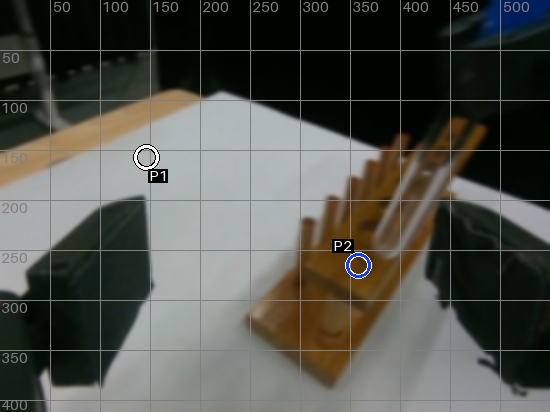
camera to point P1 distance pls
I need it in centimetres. It's about 40.1 centimetres away.
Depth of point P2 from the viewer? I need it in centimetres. Roughly 18.9 centimetres from the viewpoint.
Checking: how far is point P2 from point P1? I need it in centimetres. Just about 29.2 centimetres.
